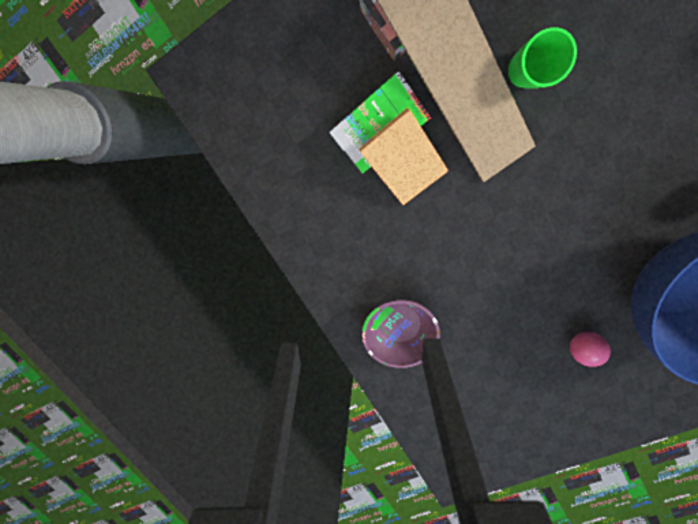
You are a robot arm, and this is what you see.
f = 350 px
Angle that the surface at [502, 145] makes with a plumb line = 75 degrees
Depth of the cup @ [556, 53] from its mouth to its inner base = 0.044 m
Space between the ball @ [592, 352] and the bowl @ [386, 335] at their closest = 0.171 m
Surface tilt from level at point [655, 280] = 83 degrees
